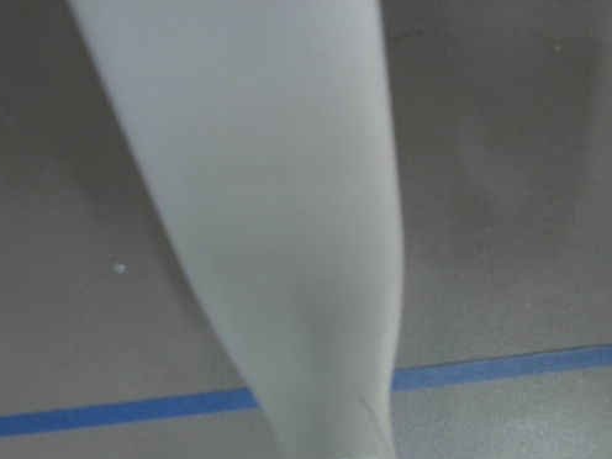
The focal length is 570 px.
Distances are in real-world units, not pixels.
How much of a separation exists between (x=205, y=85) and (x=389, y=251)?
0.067m

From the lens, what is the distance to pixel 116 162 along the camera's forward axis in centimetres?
14.3

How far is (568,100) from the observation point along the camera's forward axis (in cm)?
13.7

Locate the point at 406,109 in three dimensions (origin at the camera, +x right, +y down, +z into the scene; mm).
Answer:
(24, -29, 137)

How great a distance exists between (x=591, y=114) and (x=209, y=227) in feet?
0.332

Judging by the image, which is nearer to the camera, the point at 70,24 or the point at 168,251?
the point at 70,24

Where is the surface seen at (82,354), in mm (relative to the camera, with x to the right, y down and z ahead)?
(-68, 38, 179)

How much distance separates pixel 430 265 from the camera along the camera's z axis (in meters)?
0.165

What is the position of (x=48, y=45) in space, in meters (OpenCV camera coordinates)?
(-0.056, -0.040, 0.126)

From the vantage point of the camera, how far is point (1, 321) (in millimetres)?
170

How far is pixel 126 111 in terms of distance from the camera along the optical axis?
13.4 cm

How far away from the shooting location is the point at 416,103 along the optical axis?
5.35 inches

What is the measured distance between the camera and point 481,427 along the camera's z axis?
0.208 meters

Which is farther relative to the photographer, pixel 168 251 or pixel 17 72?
pixel 168 251

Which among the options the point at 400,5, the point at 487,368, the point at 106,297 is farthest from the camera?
the point at 487,368

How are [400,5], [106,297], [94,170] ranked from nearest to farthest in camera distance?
[400,5], [94,170], [106,297]

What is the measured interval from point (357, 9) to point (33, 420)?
6.55 inches

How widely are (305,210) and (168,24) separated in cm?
5.4

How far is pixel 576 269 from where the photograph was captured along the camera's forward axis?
16.7 cm

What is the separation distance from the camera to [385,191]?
149mm

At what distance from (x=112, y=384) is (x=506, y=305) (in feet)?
0.416

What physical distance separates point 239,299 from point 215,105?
0.057 metres

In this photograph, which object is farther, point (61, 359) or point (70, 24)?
point (61, 359)
